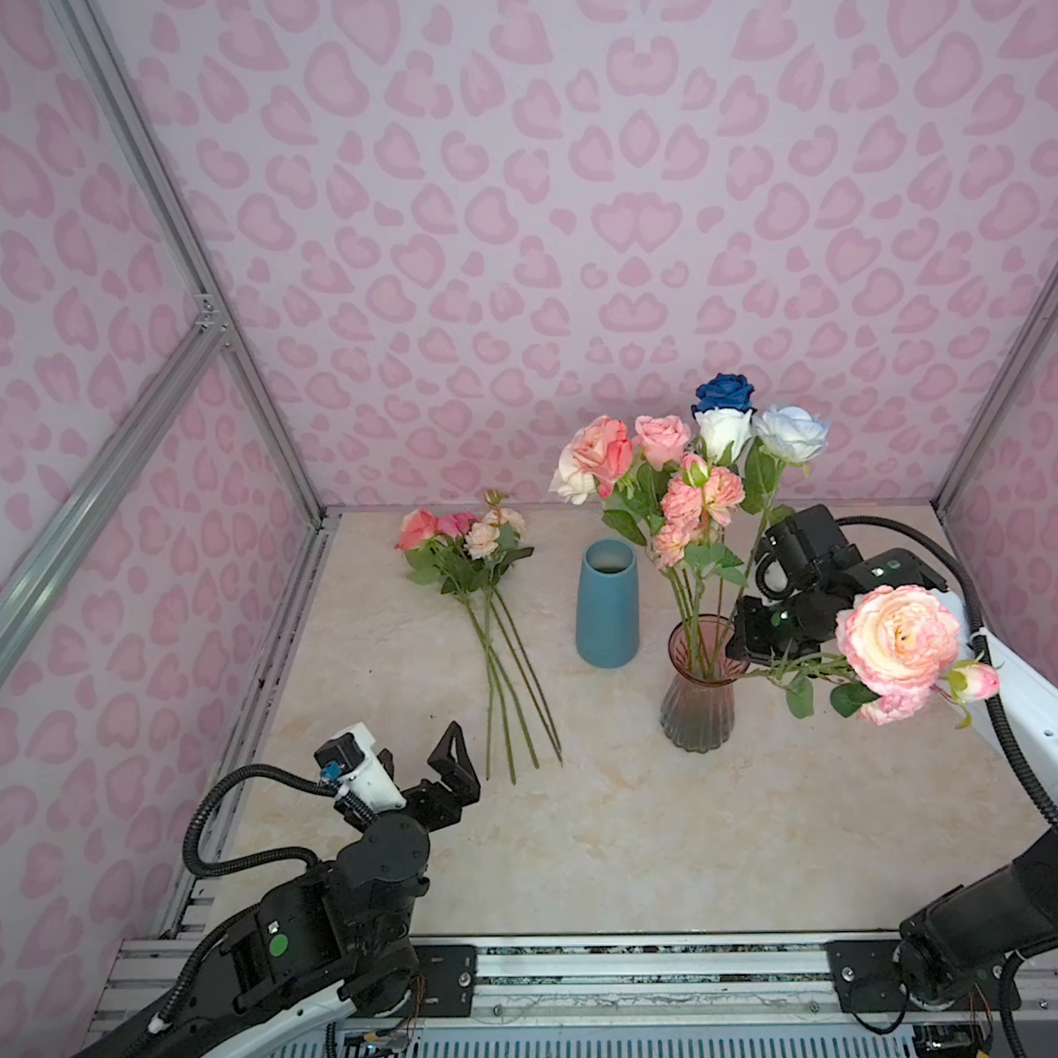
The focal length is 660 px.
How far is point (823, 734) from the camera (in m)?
0.947
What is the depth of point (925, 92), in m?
0.776
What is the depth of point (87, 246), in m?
0.736
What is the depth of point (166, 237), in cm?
85.1
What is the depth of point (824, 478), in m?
1.220
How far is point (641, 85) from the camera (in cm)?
77.6
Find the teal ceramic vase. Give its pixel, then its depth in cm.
(607, 610), 93.3 cm
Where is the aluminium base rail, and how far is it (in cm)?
(458, 996), 73.5 cm
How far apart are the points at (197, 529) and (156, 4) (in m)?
0.607
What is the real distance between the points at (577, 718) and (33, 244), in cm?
83.0
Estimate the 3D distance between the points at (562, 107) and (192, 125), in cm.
44.5
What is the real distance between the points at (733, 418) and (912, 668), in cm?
32.2
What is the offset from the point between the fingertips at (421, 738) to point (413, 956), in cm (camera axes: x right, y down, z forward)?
1.2, 19.9, -7.6
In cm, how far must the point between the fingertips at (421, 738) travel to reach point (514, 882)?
23.9
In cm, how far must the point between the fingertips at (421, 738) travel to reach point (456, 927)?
25.2
